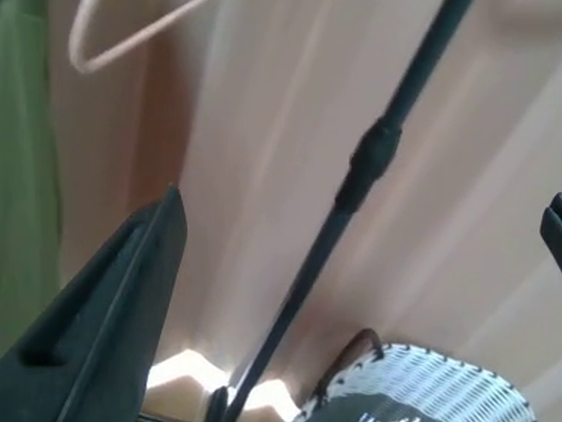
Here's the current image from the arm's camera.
Is it the case that pixel column 11, row 192 lies farther from the camera than pixel column 188, row 176?
No.
how far pixel column 188, row 176 from pixel column 521, row 203
Use a full sentence.
The segment joining pixel column 188, row 176 and pixel column 521, row 203 has a length of 439 mm.
i need the depth for pixel column 455, row 403
Use a full sentence.
Pixel column 455, row 403 lies at roughly 740 mm from the camera.
In the actual world, pixel column 43, row 223 is how far from pixel column 455, row 403? Use a full sentence.
The vector from pixel column 43, row 223 to pixel column 455, row 403 has a length of 663 mm.
is pixel column 520, row 2 nearer to camera compared to pixel column 14, row 76
No.
Of pixel column 43, row 223 and pixel column 521, row 203, is the latter farther from the camera?
Yes.
